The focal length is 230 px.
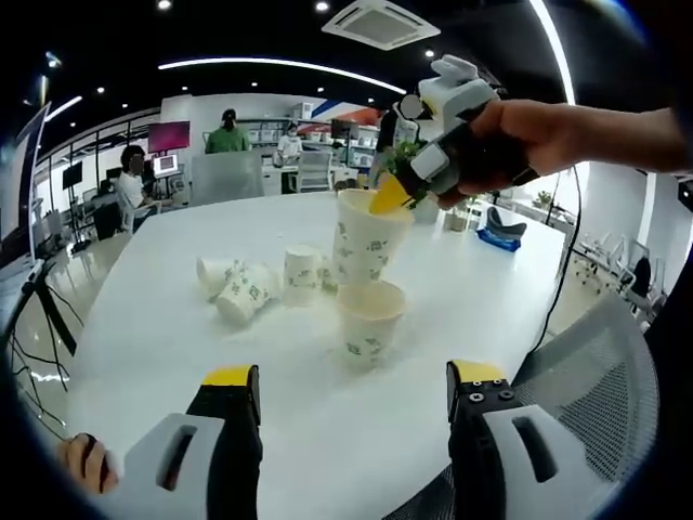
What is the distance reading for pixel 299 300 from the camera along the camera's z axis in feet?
1.18

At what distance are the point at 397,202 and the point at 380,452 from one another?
0.25 metres

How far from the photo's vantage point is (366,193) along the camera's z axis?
236mm

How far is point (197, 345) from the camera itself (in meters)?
0.25

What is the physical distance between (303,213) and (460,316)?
655 millimetres

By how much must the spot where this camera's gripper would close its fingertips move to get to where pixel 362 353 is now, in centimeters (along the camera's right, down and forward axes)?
(1.3, 5.5, 11.9)

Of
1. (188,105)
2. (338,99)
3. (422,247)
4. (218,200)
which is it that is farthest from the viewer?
(338,99)

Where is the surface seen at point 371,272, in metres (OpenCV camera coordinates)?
(0.018, 0.012, 0.220)

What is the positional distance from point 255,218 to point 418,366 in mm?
714

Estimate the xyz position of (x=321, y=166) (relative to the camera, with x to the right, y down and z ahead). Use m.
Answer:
(-0.423, -1.247, 2.840)

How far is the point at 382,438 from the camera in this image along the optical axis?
0.17 meters

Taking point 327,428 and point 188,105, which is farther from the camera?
point 188,105

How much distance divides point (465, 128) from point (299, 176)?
287.1 centimetres

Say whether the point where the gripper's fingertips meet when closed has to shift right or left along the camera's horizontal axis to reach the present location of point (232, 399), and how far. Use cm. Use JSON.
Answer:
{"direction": "left", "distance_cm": 4.5}

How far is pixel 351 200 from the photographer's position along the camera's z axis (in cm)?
22.8

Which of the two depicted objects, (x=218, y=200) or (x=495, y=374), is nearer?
(x=495, y=374)

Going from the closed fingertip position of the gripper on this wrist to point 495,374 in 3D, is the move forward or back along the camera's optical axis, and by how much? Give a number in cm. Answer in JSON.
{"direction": "back", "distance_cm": 4.6}

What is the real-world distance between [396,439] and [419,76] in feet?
17.01

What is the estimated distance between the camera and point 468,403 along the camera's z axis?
0.209 ft

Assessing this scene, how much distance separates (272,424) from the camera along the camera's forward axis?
17.6cm

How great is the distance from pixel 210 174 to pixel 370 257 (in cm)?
130.0

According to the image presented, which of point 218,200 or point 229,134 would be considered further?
point 229,134

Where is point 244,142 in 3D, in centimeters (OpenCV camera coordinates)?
(-111.8, -121.1, 193.4)

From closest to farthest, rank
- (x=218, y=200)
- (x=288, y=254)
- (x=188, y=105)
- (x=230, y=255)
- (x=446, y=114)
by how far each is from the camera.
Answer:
(x=446, y=114) → (x=288, y=254) → (x=230, y=255) → (x=218, y=200) → (x=188, y=105)

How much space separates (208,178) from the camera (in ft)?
3.50

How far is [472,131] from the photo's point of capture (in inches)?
6.43

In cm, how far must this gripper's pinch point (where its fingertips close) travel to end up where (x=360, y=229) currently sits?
10.6
